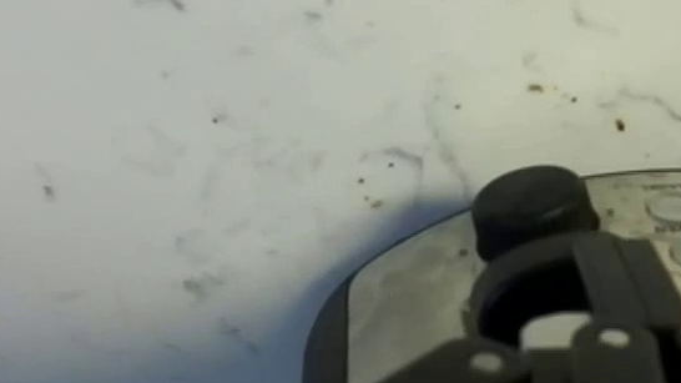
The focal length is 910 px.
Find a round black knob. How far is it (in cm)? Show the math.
Location: (530, 205)
Endpoints: (474, 223), (587, 190)
Span in the image = sqrt((587 - 474)**2 + (223 - 190)**2) = 118 px
Physical span ~ 2.7 cm
Distance = focal length * physical span / span in the image = 910 * 2.7 / 118 = 20.8 cm
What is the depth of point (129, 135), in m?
0.239
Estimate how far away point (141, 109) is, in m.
0.235
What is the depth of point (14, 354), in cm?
26.8
